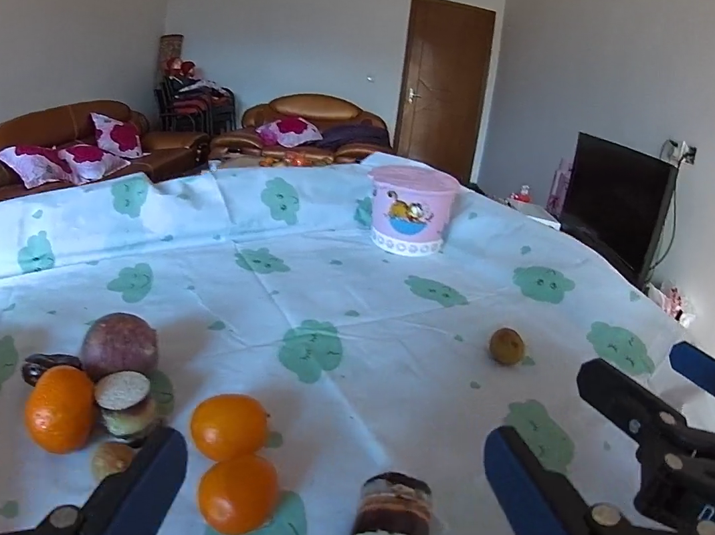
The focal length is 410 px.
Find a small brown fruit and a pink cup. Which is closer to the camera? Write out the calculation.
Small brown fruit: pixel (507, 346), depth ≈ 28.5 cm
Pink cup: pixel (411, 199), depth ≈ 40.8 cm
Compare the depths: 28.5 < 40.8
Closer to the camera: small brown fruit
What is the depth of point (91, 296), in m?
0.314
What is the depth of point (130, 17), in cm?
273.4
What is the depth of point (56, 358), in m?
0.211
